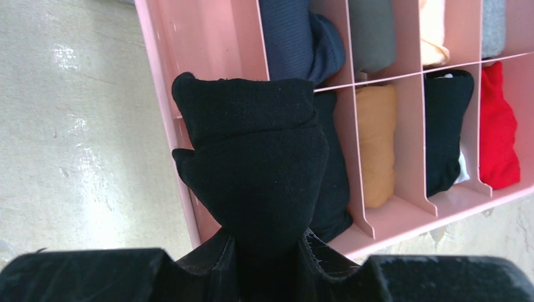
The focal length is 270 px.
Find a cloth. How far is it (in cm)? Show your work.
Pixel: (499, 160)
Edge pixels: (499, 62), (499, 188)
Size in the image = 188 - 62 = 126 px
True size ≈ 11.1 cm
Distance from the camera = focal length × true size / size in the image = 270 × 11.1 / 126 = 23.8 cm
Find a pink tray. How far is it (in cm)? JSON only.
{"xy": [203, 34], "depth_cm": 21.7}
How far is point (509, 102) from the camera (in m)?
0.25
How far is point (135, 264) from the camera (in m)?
0.03
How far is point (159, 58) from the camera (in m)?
0.14
